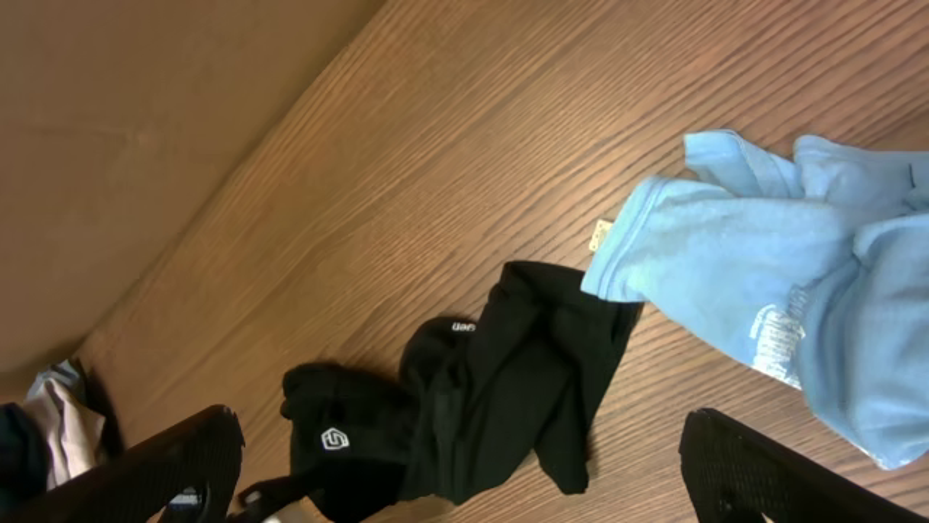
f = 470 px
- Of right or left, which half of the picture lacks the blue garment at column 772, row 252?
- left
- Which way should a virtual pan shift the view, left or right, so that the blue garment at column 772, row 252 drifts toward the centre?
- right
